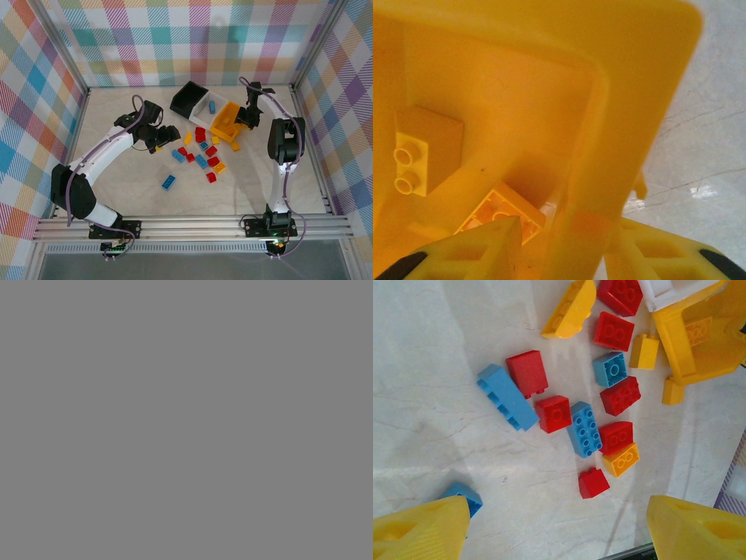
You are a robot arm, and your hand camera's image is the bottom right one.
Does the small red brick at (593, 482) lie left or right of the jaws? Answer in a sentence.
Aligning the TCP with the small red brick at (593, 482) requires a shift to the right.
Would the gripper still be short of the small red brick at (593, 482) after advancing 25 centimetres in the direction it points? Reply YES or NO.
NO
